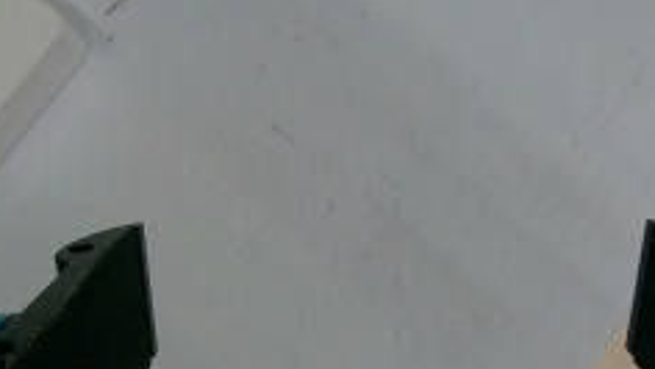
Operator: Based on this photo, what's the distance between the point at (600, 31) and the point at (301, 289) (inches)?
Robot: Estimated: 7.6 inches.
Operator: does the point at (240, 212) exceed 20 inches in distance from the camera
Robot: no
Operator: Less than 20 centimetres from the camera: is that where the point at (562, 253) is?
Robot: no
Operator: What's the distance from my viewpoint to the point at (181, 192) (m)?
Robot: 0.275 metres or so.
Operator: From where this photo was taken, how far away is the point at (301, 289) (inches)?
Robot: Around 10.8 inches.
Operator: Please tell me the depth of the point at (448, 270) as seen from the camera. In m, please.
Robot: Close to 0.280 metres.
